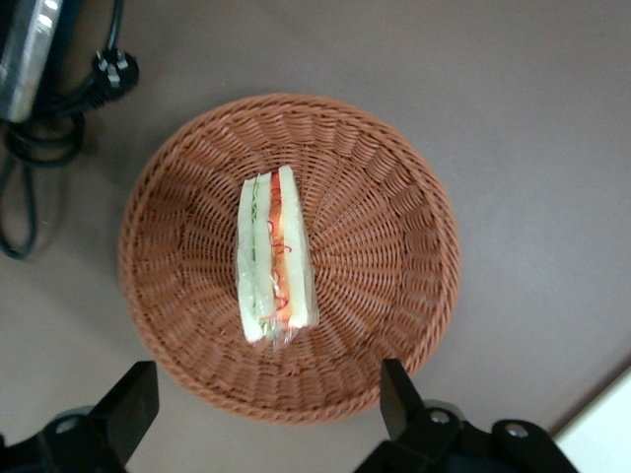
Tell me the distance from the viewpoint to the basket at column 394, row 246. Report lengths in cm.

36.3 centimeters.

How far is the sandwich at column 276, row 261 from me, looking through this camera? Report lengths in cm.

28.2 centimeters.

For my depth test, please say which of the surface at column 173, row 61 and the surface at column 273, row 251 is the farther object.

The surface at column 173, row 61.

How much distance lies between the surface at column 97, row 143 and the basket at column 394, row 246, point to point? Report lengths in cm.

30.2 centimeters.

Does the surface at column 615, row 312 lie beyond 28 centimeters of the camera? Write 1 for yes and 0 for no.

1

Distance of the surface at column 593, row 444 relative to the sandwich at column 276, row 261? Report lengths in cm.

40.3 centimeters.

